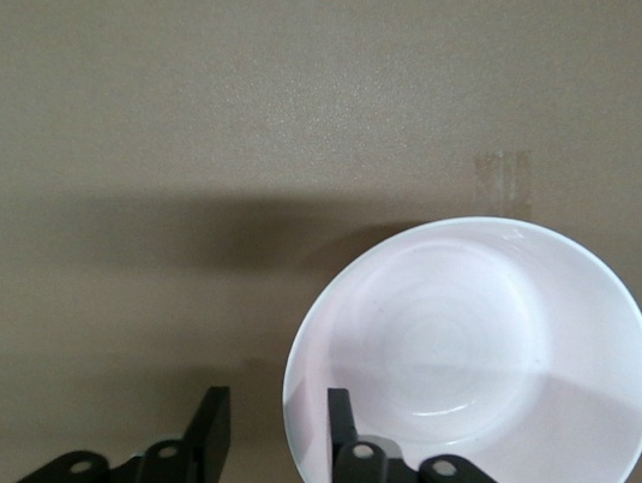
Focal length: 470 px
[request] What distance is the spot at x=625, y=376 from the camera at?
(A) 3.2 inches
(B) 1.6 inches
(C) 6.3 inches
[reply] C
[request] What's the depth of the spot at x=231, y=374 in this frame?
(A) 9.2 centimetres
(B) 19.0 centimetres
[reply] B
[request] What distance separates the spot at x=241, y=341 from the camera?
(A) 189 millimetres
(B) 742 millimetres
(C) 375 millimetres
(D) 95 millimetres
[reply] A
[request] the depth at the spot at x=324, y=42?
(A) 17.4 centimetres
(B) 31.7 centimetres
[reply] A
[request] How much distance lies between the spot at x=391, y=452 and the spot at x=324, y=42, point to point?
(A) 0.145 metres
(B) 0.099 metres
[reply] A
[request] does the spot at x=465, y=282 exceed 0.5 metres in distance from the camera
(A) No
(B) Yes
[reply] A
